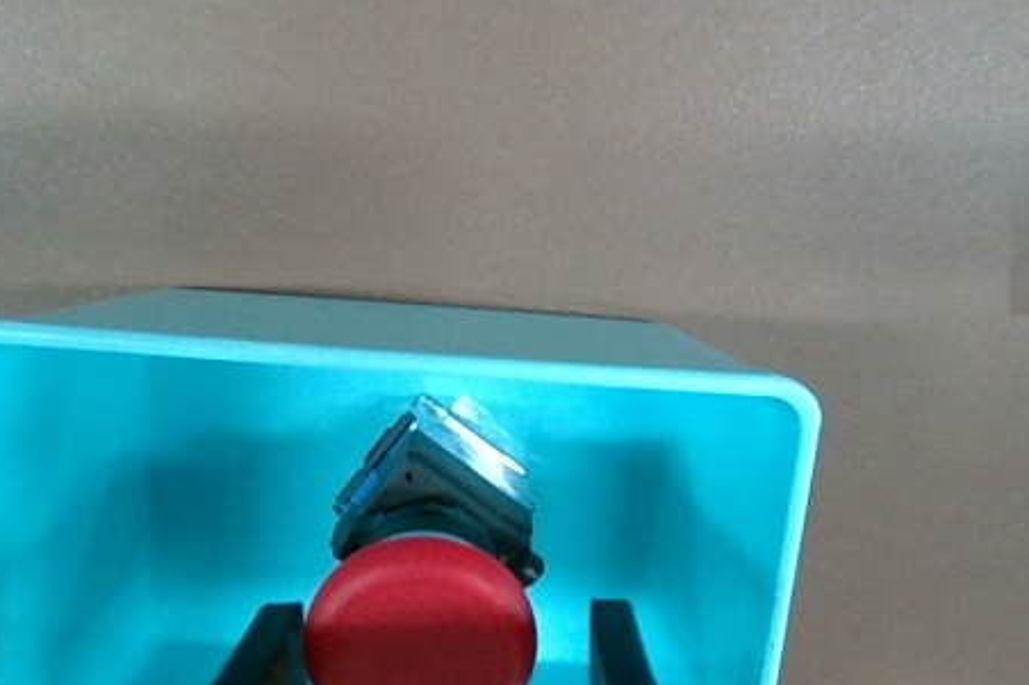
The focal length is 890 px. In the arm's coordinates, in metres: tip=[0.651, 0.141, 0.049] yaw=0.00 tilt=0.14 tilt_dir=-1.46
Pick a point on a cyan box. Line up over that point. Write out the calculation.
Cyan box: pixel (7, 510)
Going straight down, the gripper lands at: (448, 648)
Gap right in the image: about -0.079 m
Gap up in the image: about 0.029 m
Image right, in the arm's axes = (cos(yaw), sin(yaw)) = (cos(0.00), sin(0.00)) = (1.000, 0.000)
Image up, in the arm's axes = (-sin(yaw), cos(yaw)) = (0.000, 1.000)
Move = gap right * image right + gap up * image up = -0.079 * (1.000, 0.000) + 0.029 * (0.000, 1.000) = (-0.079, 0.029) m
New position = tip + move = (0.651, 0.141) + (-0.079, 0.029) = (0.572, 0.170) m
Distance to move = sqrt((-0.079)^2 + 0.029^2) = 0.084 m
Lined up already (within 0.02 m)? 0.084 >= 0.02, so no
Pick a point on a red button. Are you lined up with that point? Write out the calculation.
Red button: pixel (420, 645)
Going straight down, the gripper lands at: (448, 648)
Gap right in the image: about -0.004 m
Gap up in the image: about 0.014 m
Image right, in the arm's axes = (cos(yaw), sin(yaw)) = (cos(0.00), sin(0.00)) = (1.000, 0.000)
Image up, in the arm's axes = (-sin(yaw), cos(yaw)) = (0.000, 1.000)
Move = gap right * image right + gap up * image up = -0.004 * (1.000, 0.000) + 0.014 * (0.000, 1.000) = (-0.004, 0.014) m
New position = tip + move = (0.651, 0.141) + (-0.004, 0.014) = (0.647, 0.155) m
Distance to move = sqrt((-0.004)^2 + 0.014^2) = 0.015 m
Lined up (within 0.02 m)? 0.015 < 0.02, so yes
